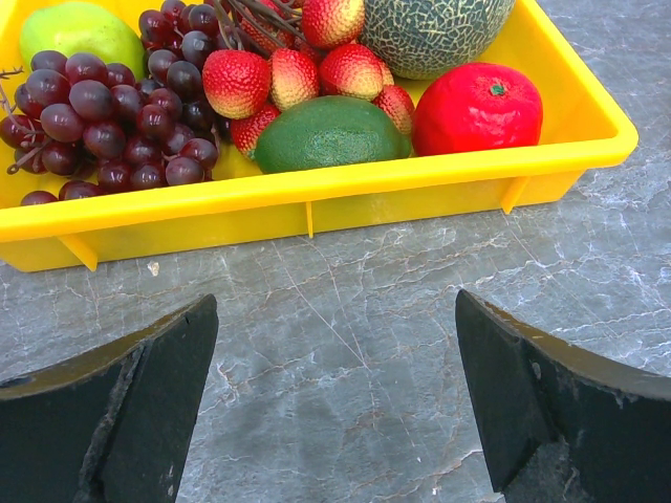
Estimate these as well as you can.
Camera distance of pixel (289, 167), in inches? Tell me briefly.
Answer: Measured from the camera, pixel (289, 167) is 8.9 in away.
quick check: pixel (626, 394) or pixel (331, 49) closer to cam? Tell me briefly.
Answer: Pixel (626, 394) and pixel (331, 49) differ in depth, and the closer of them is pixel (626, 394).
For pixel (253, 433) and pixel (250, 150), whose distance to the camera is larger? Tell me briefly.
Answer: For pixel (253, 433) versus pixel (250, 150), the deeper object is pixel (250, 150).
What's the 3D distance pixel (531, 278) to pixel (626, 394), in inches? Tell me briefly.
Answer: The distance separating pixel (531, 278) and pixel (626, 394) is roughly 7.8 in.
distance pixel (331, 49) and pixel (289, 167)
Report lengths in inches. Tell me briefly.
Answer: In the real scene, pixel (331, 49) and pixel (289, 167) are separated by 3.3 in, point to point.
